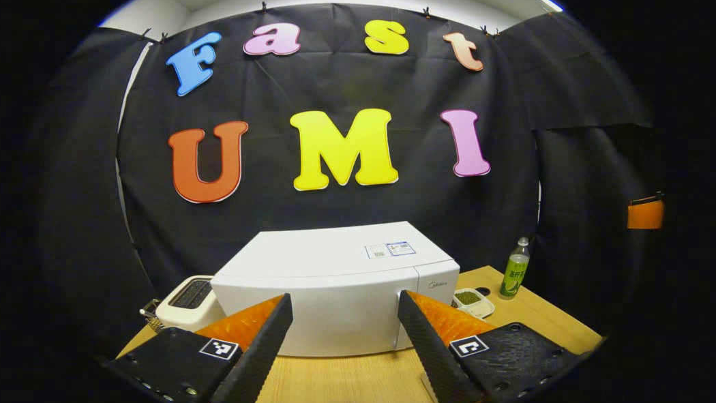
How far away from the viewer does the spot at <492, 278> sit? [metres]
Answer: 0.583 m from the camera.
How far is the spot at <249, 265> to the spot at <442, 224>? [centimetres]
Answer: About 65.8 cm, straight-line.
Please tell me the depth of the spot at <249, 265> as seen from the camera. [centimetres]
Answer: 31.8 cm from the camera.
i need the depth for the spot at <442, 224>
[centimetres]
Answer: It's 75.5 cm away.
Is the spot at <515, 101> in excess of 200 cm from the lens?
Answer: no
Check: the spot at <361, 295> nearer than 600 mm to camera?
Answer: yes
